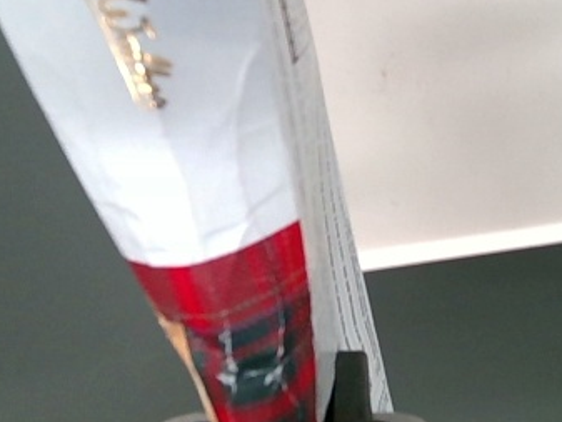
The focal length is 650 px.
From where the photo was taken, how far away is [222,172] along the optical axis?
8.3cm

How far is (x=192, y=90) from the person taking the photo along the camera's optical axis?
0.256 ft

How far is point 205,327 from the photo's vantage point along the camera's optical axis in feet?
0.302

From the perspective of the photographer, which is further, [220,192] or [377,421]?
[377,421]

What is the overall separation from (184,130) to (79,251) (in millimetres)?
289

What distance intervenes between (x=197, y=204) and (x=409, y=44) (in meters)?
0.231

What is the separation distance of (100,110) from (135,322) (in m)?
0.309

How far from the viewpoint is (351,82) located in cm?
30.1

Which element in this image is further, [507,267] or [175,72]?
[507,267]

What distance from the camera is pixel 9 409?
1.332 feet

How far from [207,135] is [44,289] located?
1.022 feet

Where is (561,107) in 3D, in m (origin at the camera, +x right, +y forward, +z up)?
(0.137, 0.301, 0.050)

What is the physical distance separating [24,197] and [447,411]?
271 mm

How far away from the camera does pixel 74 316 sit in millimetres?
372

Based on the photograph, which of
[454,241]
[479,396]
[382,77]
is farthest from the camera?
[479,396]

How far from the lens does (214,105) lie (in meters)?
0.080

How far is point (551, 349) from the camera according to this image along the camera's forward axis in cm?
37.3

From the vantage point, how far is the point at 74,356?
38.5 cm

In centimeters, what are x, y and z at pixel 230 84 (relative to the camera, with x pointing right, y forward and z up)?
(-0.6, 7.9, 1.6)

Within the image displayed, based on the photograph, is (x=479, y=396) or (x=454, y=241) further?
(x=479, y=396)

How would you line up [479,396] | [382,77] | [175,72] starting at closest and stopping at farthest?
[175,72] → [382,77] → [479,396]

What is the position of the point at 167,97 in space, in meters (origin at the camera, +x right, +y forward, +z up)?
(-0.013, 0.077, 0.014)
